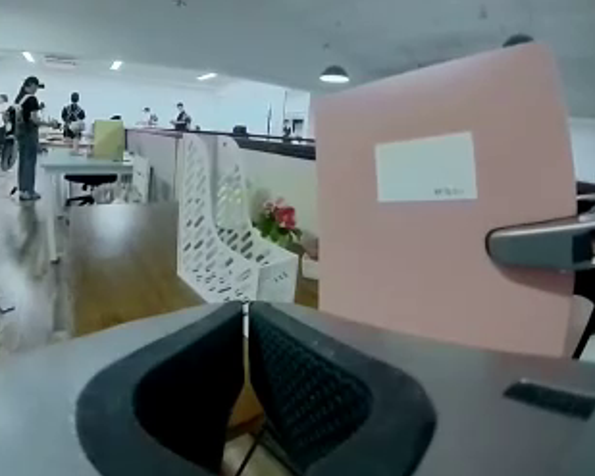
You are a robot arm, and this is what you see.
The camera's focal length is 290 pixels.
Operator: For the log: distance between the pink folder at column 445, row 207 and the spot at pixel column 104, row 99? Use metres. Leave out the unit.
Robot: 6.38
Operator: Check: the file holder at column 224, row 245 nearer than 1.2 m to camera? (Y/N)
Robot: Y
Operator: Out of the spot at pixel column 272, row 78 and the spot at pixel column 118, row 166, which one is the farther away?
Robot: spot at pixel column 272, row 78
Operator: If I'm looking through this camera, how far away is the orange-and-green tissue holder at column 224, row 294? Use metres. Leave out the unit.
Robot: no orange-and-green tissue holder visible
